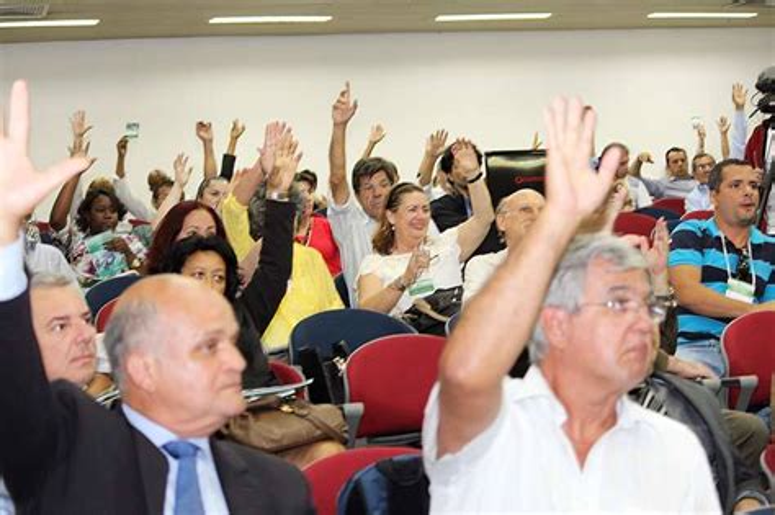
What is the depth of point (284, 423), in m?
3.316
